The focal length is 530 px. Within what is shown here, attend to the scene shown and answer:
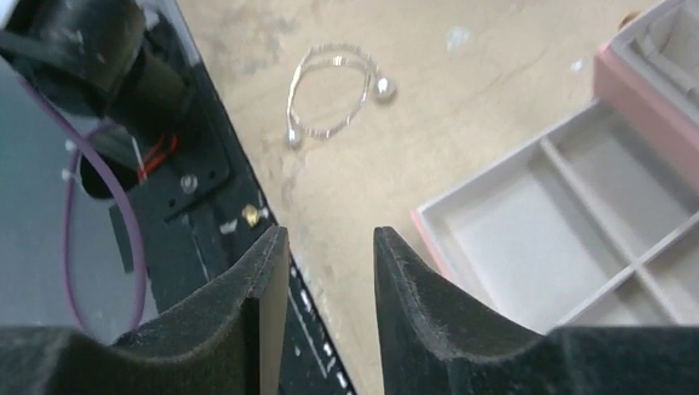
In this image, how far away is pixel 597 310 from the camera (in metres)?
0.276

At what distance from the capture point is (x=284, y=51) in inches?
16.94

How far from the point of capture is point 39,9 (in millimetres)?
325

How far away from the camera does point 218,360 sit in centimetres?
6.3

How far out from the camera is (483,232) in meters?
0.316

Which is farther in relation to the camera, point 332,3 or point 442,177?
point 332,3

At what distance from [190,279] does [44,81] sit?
0.165 metres

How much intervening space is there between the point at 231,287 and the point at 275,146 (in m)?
0.312

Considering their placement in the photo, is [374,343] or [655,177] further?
[374,343]

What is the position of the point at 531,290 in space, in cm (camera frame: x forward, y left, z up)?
(29.6, -10.1, -5.1)

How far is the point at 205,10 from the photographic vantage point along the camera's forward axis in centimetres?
48.4

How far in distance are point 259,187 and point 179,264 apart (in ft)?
0.272

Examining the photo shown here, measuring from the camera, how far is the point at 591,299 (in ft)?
0.860

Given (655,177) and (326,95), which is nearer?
(655,177)

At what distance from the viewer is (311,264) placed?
1.177 feet

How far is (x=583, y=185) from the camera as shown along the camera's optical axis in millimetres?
301

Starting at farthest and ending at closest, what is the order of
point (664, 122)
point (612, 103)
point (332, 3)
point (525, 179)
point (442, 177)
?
point (332, 3), point (442, 177), point (525, 179), point (612, 103), point (664, 122)

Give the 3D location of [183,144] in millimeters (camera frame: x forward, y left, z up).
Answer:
(425, 136, 43)

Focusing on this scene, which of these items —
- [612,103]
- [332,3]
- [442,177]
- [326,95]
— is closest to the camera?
[612,103]

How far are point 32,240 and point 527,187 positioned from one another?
418 mm

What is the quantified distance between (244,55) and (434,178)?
208 mm

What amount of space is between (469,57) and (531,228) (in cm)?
13.0

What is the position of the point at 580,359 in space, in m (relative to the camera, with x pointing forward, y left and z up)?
(0.034, -0.015, -0.010)
